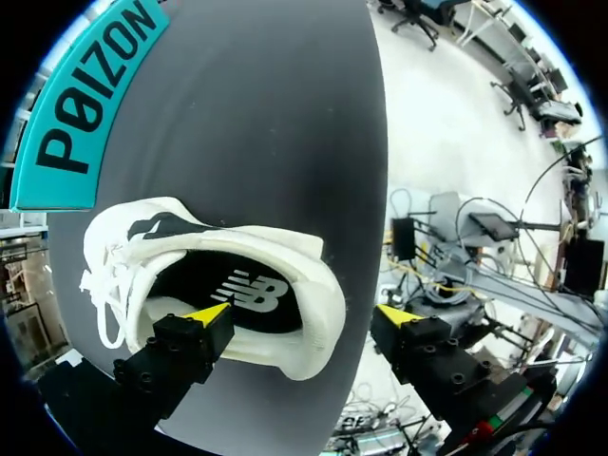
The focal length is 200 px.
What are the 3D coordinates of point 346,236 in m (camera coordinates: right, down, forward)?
(0.040, 0.003, 0.191)

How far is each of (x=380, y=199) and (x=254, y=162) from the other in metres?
0.130

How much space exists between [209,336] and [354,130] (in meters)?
0.213

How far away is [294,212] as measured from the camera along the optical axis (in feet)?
0.613

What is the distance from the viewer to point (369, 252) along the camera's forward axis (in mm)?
193

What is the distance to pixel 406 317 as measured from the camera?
7.9 centimetres

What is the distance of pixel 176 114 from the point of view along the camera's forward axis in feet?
0.566

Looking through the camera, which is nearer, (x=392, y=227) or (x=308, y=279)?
(x=308, y=279)

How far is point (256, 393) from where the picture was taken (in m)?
0.196

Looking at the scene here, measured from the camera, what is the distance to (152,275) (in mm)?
76

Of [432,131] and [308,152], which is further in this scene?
[432,131]

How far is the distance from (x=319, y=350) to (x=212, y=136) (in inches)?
8.34

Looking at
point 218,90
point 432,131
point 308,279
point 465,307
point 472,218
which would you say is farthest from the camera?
point 432,131

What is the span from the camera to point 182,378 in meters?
0.047

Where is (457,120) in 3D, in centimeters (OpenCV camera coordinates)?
(112.1, -82.9, 97.1)

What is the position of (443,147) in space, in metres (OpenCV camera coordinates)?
(0.885, -0.546, 0.971)

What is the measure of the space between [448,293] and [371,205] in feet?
2.906

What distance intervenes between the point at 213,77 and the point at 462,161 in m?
1.461

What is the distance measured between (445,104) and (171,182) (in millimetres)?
1662

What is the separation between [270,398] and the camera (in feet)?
0.649

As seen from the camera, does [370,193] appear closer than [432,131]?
Yes

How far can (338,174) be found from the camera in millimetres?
187

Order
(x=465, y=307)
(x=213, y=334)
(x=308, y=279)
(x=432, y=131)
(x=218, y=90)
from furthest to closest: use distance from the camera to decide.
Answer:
(x=432, y=131) → (x=465, y=307) → (x=218, y=90) → (x=308, y=279) → (x=213, y=334)
